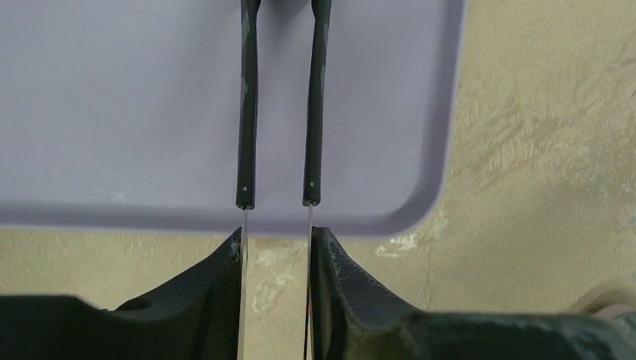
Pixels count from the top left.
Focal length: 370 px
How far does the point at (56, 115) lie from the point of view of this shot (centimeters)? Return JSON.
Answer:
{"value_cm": 17.0}
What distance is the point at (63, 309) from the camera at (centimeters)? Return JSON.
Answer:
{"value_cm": 3.5}
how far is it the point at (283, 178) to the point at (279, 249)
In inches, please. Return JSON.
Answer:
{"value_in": 1.6}
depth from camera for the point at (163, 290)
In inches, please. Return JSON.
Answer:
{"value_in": 3.3}
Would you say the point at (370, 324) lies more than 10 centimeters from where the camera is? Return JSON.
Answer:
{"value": false}
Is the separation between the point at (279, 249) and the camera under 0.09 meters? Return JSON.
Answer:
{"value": false}
